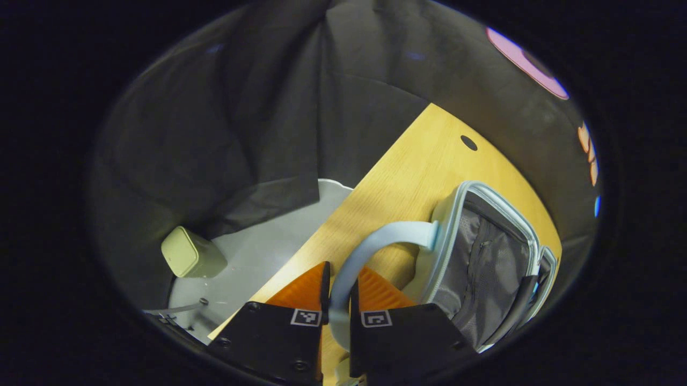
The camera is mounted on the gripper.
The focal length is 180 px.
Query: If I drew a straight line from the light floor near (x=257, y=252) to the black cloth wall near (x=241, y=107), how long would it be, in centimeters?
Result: 58.8 cm
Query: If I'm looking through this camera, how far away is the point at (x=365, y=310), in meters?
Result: 0.072 m
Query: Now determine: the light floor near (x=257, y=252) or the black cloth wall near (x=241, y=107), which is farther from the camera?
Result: the light floor
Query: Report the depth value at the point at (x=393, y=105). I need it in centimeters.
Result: 44.6 cm
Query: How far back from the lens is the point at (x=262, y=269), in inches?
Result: 22.3 in
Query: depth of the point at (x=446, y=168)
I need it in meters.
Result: 0.276 m
